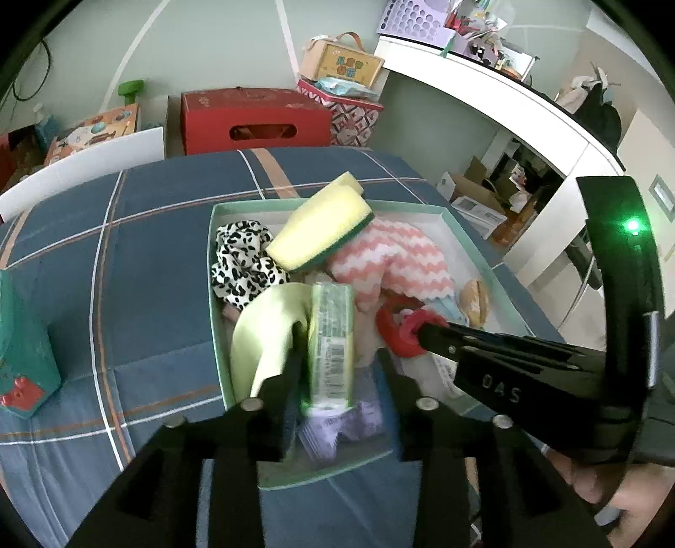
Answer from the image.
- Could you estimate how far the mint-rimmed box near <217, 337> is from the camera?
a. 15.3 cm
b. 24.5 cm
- a.
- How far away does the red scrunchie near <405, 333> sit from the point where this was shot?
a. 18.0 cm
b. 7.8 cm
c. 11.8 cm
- a.
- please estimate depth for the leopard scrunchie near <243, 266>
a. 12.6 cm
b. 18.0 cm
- b.
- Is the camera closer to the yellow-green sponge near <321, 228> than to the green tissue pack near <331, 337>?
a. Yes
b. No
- b.
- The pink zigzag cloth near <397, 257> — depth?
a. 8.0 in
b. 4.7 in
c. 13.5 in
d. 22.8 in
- a.
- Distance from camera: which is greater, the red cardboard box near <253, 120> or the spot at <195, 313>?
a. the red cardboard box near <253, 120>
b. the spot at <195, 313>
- a.
